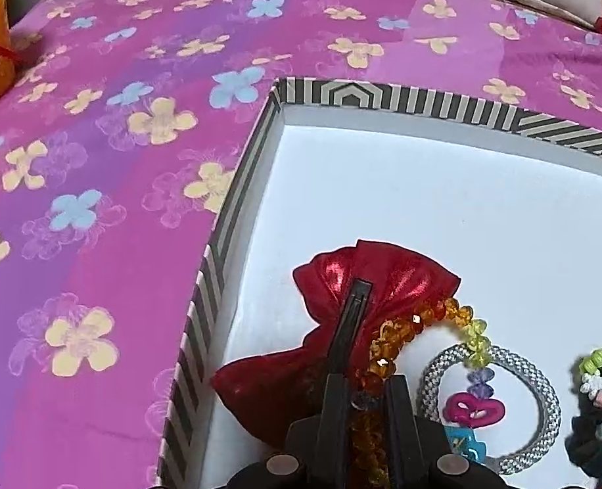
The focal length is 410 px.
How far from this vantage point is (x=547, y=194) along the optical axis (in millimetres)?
213

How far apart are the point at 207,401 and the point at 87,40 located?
45.4cm

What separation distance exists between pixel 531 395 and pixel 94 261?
223 mm

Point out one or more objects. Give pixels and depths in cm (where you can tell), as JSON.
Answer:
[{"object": "silver ring", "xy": [533, 389]}, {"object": "orange bead bracelet", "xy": [422, 326]}, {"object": "striped box", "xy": [435, 103], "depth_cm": 22.2}, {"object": "red bow", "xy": [369, 284], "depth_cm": 15.6}]

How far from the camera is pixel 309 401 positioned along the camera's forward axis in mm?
134

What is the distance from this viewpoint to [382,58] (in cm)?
30.0

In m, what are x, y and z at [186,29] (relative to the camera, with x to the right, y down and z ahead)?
(-0.128, -0.230, 0.379)

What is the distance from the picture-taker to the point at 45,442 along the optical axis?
5.49 inches

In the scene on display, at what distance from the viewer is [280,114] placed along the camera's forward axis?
236 mm

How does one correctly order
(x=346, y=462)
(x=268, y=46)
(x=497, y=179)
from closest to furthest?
1. (x=346, y=462)
2. (x=497, y=179)
3. (x=268, y=46)

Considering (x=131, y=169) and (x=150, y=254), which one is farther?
(x=131, y=169)

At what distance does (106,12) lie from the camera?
0.445m

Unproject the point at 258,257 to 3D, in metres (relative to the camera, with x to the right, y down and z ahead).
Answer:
(-0.020, 0.006, 0.190)

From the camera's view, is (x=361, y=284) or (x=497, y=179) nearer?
(x=361, y=284)

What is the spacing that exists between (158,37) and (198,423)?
0.392m

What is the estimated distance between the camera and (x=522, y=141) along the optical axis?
0.225 meters

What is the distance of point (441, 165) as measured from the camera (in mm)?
226

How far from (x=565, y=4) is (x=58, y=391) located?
92.2 centimetres
